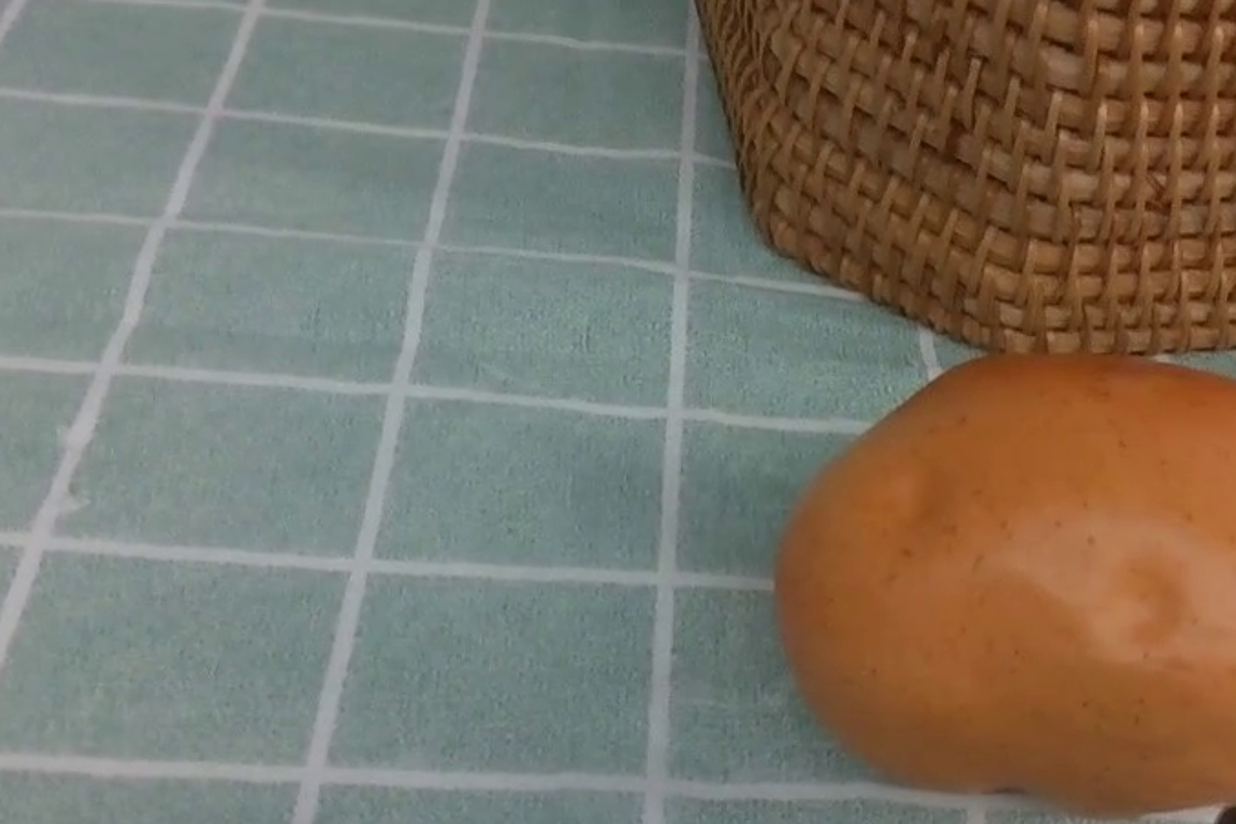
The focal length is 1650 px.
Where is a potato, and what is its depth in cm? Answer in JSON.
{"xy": [1112, 580], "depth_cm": 20.6}
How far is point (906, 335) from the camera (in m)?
0.32
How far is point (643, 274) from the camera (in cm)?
32.4
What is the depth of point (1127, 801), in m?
0.23
